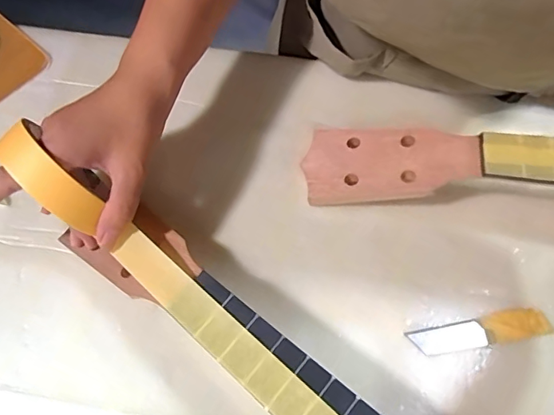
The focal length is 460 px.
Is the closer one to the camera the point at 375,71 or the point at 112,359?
the point at 112,359

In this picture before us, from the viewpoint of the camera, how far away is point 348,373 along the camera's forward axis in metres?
0.32

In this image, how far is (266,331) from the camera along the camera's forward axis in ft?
0.90

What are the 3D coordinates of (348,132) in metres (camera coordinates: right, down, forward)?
(0.056, -0.061, 0.384)

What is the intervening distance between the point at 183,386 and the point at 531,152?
0.29 meters

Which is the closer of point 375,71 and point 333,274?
point 333,274

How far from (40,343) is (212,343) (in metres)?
0.14

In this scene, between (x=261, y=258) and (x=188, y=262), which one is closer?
(x=188, y=262)

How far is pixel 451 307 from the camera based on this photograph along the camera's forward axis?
1.157 feet

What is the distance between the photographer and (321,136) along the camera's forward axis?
1.272 ft

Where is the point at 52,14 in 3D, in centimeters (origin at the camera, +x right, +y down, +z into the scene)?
(-80.6, -69.9, 155.4)

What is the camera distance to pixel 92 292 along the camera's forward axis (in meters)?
0.33

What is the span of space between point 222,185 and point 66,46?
214 millimetres

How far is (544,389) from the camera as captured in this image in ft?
1.10

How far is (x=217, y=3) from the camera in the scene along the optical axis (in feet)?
1.06

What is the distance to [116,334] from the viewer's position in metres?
0.32

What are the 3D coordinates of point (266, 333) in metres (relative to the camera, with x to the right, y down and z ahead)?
(-0.007, 0.075, 0.274)

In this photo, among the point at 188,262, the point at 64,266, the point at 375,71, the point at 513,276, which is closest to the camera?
the point at 188,262

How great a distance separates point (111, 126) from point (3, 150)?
70mm

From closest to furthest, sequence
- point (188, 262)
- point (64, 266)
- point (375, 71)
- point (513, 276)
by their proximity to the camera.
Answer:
point (188, 262) → point (64, 266) → point (513, 276) → point (375, 71)

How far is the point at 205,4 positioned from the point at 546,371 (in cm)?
34.2

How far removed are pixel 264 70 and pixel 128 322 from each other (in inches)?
10.20

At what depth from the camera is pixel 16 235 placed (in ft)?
1.12
